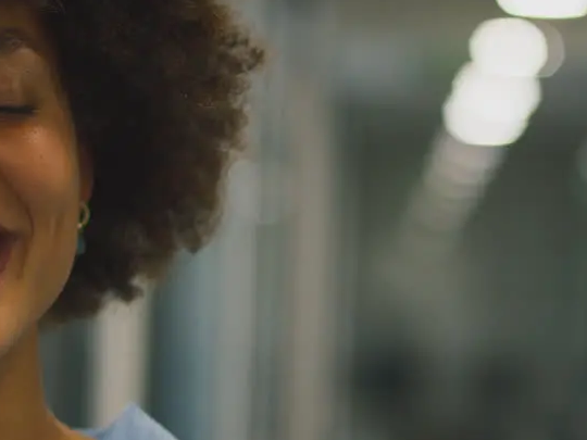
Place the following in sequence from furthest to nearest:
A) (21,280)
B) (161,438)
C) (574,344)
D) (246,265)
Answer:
(574,344) → (246,265) → (161,438) → (21,280)

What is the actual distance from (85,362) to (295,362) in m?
3.33

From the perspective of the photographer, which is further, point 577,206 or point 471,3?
point 577,206

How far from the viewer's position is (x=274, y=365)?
6.15m

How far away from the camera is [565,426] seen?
1186cm

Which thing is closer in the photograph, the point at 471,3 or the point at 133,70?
the point at 133,70

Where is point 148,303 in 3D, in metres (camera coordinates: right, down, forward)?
(-0.37, 0.21, 3.68)

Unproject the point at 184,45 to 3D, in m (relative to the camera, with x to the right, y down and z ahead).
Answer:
(-0.11, -0.17, 1.40)

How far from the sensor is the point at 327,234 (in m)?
8.44

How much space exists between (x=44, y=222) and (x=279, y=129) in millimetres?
4709

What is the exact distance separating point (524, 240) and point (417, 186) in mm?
1067

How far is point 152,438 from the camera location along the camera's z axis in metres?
1.37

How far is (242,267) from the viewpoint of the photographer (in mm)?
5287

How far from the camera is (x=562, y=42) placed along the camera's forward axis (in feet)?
22.6

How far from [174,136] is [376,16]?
5.60m

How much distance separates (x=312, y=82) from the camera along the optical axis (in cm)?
701

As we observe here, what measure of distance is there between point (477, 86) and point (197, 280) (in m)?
4.20

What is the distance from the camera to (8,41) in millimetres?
1169

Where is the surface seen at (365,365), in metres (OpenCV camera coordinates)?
(0.63, 1.27, 12.65)

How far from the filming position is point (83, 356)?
3.17 meters

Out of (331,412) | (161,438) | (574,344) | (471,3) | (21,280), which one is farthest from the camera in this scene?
(574,344)

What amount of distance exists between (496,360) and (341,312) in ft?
6.06

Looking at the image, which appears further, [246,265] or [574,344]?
[574,344]
